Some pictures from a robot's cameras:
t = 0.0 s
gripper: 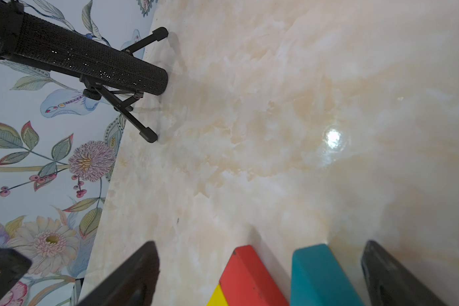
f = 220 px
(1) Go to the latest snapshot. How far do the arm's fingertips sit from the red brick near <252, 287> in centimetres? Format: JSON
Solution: {"answer_cm": 4.9}
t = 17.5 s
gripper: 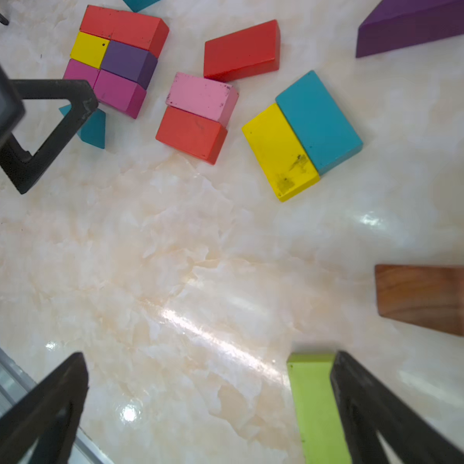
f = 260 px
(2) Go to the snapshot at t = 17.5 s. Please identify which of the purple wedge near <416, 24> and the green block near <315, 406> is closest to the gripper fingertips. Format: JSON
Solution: {"answer": "green block"}
